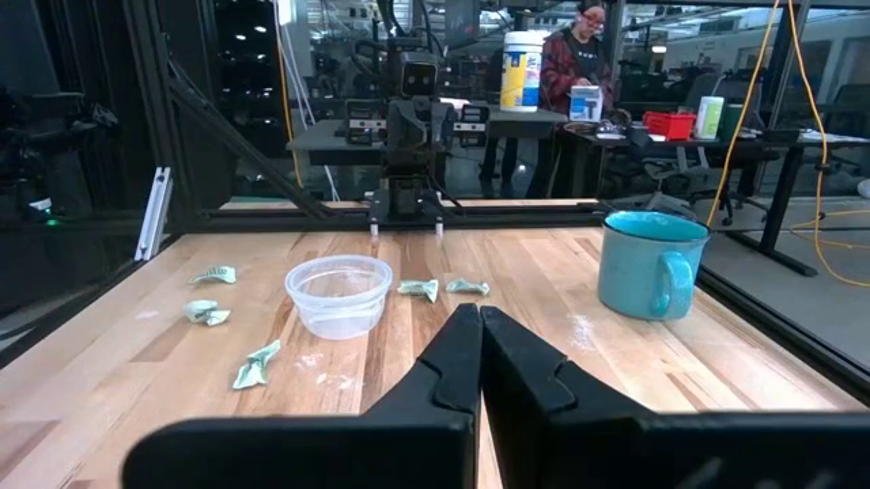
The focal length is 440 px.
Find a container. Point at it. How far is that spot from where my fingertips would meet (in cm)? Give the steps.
Where the fingertips would meet: at (482, 321), depth ≈ 10.9 cm
Container: at (336, 285), depth ≈ 50.2 cm
Forward = object depth - fingertip depth = 50.2 - 10.9 = 39.3 cm
Right of the fingertips ≈ -12.7 cm
Down from the fingertips ≈ 2.6 cm
Straight-line distance = sqrt(forward^2 + right^2 + down^2) = sqrt(39.3^2 + (-12.7)^2 + 2.6^2) = 41.4 cm
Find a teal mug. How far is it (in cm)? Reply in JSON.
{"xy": [659, 272], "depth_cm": 44.5}
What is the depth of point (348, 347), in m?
0.423
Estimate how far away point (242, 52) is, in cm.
318.5
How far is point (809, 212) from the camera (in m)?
3.458
